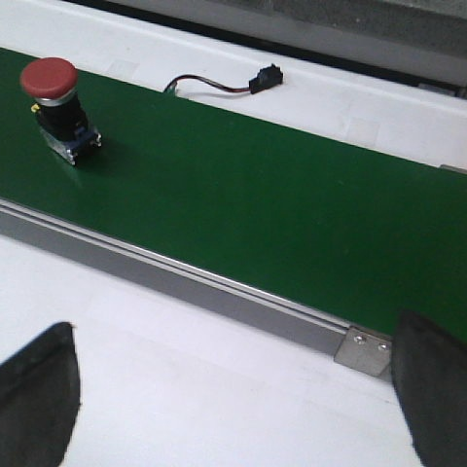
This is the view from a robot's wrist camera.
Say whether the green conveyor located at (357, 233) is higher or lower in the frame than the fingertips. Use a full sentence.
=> The green conveyor located at (357, 233) is higher in the frame.
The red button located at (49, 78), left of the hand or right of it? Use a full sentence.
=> To reach the red button located at (49, 78), the hand has to go left.
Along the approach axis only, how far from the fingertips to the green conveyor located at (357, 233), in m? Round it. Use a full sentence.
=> The gripper's remaining advance to be level with the green conveyor located at (357, 233) is 0.22 m.
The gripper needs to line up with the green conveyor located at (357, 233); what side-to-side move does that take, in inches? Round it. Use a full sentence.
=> To line the gripper up with the green conveyor located at (357, 233), it needs to move 3 in right.
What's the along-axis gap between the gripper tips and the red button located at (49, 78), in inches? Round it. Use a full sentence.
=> To be level with the red button located at (49, 78), the gripper must still advance 9 in.
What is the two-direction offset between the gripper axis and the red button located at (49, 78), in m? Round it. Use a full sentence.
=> To center the red button located at (49, 78) on the tool axis, the gripper moves 0.13 m left and 0.05 m up.
